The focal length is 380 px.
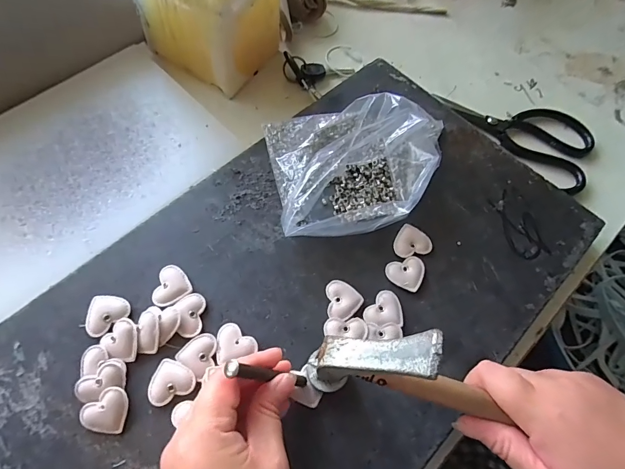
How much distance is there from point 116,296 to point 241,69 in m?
0.27

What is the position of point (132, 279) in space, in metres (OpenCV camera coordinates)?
(-0.151, 0.038, 0.316)

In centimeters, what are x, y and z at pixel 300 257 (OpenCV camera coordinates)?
(-1.0, 2.1, 33.5)

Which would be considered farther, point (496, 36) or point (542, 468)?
point (496, 36)

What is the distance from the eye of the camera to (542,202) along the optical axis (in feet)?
1.21

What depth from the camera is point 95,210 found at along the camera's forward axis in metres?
0.34

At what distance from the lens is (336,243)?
342mm

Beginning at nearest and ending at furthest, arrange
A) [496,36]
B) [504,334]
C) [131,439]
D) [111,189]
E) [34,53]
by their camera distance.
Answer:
1. [131,439]
2. [504,334]
3. [111,189]
4. [34,53]
5. [496,36]

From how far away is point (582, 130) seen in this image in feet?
1.43

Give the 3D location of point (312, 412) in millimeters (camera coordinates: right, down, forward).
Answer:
(0, 133, 281)

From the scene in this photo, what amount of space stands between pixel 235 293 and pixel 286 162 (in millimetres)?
132

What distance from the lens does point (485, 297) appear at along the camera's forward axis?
1.081ft

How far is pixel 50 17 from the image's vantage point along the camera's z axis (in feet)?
1.29

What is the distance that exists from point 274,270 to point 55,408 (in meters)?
0.19

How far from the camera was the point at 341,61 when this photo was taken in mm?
469

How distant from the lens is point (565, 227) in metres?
0.36

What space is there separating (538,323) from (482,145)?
0.18 m

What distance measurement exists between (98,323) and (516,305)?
34.7 centimetres

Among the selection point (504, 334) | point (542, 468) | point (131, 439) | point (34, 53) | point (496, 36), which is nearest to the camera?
point (542, 468)

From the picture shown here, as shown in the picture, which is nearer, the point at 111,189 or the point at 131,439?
the point at 131,439

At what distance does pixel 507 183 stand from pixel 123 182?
14.73 inches

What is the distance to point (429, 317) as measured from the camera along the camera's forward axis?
12.55 inches

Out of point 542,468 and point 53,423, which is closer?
point 542,468
